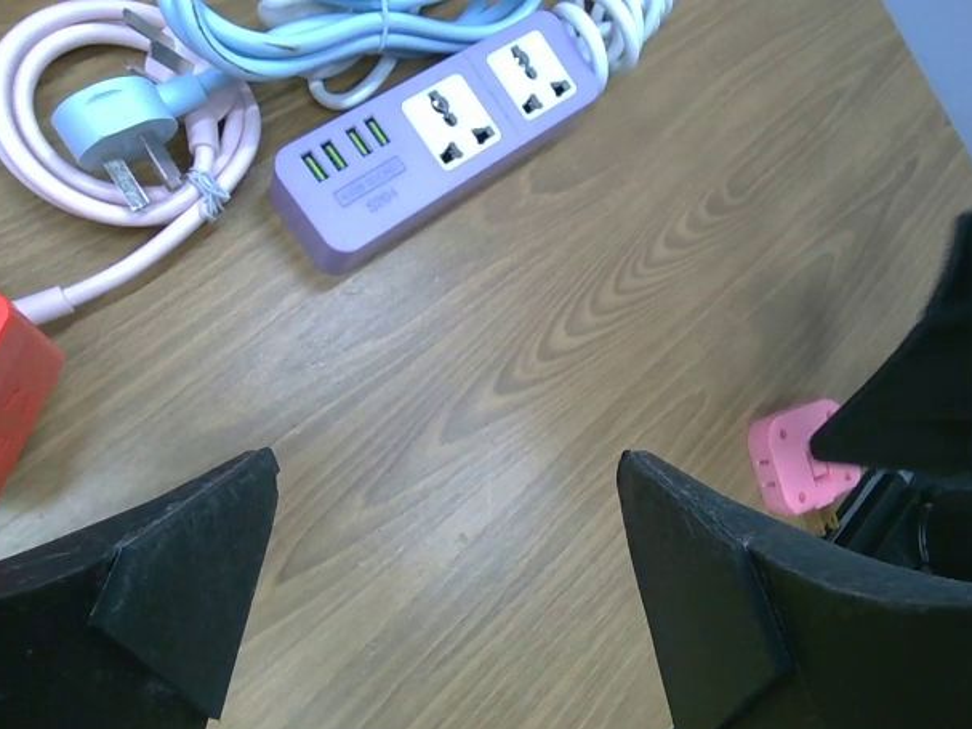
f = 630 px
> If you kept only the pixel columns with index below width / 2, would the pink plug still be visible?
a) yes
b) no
b
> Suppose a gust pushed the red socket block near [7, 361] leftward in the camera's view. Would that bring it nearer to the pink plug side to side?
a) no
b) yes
a
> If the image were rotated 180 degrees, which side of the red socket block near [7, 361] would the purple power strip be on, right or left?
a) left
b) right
a
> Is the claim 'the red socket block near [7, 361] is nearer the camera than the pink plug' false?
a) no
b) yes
a
